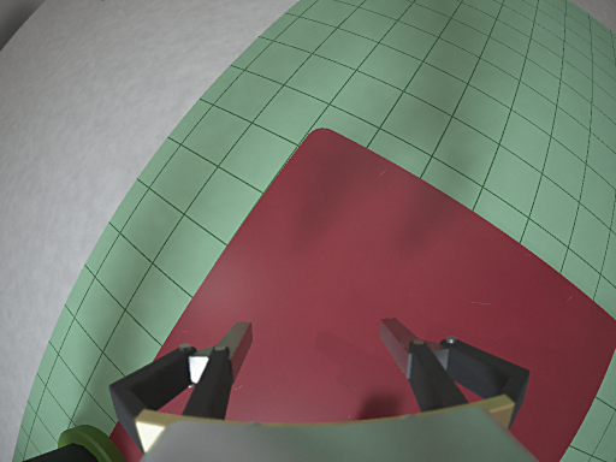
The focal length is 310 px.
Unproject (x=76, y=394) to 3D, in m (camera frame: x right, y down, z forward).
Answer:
(-0.229, 0.161, 0.216)

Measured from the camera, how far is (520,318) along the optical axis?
19.6 cm

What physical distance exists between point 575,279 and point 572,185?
0.090 metres

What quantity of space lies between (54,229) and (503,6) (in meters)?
1.626

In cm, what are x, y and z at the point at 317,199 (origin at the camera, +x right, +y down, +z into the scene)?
(0.7, -2.4, 23.7)

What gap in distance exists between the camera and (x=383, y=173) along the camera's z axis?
237 millimetres

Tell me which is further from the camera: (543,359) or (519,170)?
(519,170)

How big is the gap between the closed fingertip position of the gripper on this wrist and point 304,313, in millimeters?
61

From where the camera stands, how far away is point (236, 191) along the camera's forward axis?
248 mm

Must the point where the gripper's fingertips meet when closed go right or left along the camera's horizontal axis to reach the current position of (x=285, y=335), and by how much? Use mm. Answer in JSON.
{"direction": "left", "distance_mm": 21}

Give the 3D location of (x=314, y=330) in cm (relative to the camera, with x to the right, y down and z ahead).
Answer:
(0.5, 7.0, 21.3)

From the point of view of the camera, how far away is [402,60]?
268mm

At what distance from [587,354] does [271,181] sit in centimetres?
32.0

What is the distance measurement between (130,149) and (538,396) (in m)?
1.386

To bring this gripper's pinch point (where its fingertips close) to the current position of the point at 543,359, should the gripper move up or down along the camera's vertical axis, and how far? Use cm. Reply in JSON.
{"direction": "down", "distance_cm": 5.0}

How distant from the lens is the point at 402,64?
266mm

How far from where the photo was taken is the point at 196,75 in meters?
1.166

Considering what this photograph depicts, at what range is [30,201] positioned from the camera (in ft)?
3.705

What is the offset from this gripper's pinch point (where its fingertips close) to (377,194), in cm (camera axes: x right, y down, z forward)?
(4.9, -8.1, 7.7)

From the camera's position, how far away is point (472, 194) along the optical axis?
0.227m

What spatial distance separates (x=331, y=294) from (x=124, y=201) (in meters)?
0.209

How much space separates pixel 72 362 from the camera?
22.5 cm

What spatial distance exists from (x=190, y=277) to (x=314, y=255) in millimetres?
101

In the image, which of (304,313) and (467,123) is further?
(467,123)
